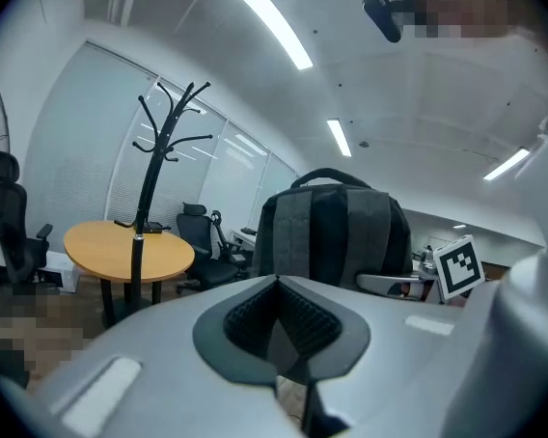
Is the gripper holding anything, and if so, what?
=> No, the gripper doesn't appear to be holding anything.
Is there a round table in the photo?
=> Yes, there is one.
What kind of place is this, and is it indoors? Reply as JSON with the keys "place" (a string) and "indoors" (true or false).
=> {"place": "office", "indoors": true}
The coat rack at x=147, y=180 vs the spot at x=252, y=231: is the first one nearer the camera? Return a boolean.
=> true
